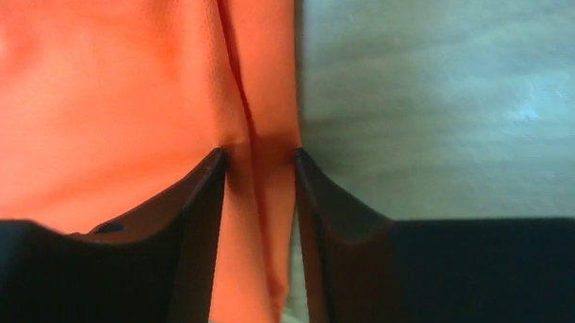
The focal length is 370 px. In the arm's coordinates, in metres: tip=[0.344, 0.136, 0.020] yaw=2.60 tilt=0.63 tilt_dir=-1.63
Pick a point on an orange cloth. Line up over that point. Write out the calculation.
Orange cloth: at (130, 33)
Where the gripper would land: (264, 149)
Offset right in the picture ≈ -0.056 m
Offset up in the picture ≈ 0.047 m
Picture right, in the arm's axes = (cos(yaw), sin(yaw)) = (cos(2.60), sin(2.60)) = (-0.857, 0.516)
Picture up, in the arm's axes = (-sin(yaw), cos(yaw)) = (-0.516, -0.857)
Move = offset right · picture right + offset up · picture up = -0.056 · (-0.857, 0.516) + 0.047 · (-0.516, -0.857) = (0.024, -0.069) m
New position = tip + move = (0.344, 0.136) + (0.024, -0.069) = (0.368, 0.067) m
Length of the move = √(0.024² + (-0.069)²) = 0.073 m
Lined up before the move (within 0.02 m)? 0.073 ≥ 0.02, so no
